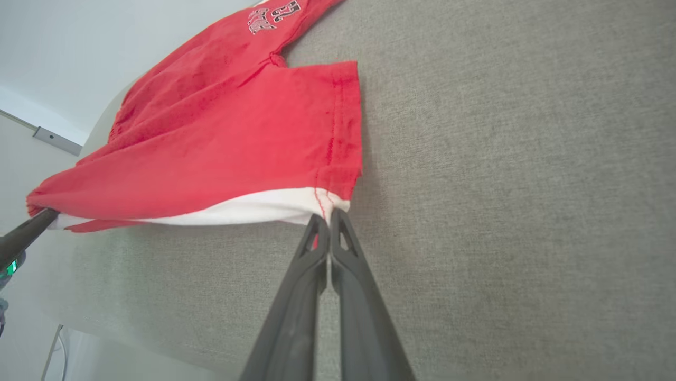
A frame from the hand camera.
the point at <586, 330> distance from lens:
10.5 cm.
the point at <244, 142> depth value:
20.1 cm.
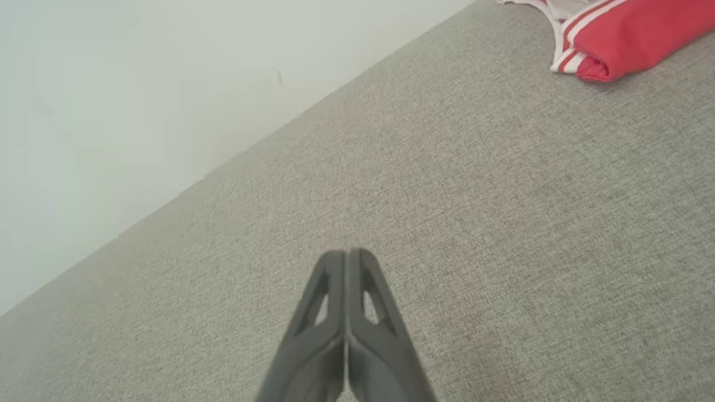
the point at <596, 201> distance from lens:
18.3 cm.
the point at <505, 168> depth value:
22.3 cm.
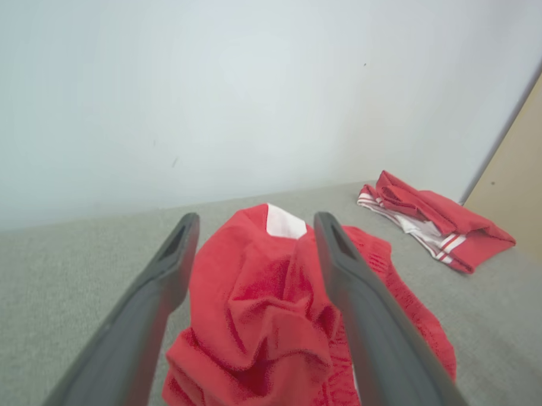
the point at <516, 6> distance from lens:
78.9 cm.
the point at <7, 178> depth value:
36.5 cm.
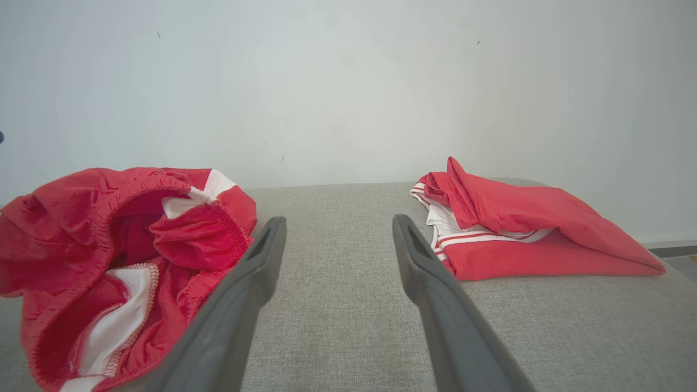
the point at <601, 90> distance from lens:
51.0 cm.
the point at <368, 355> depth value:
18.5 cm.
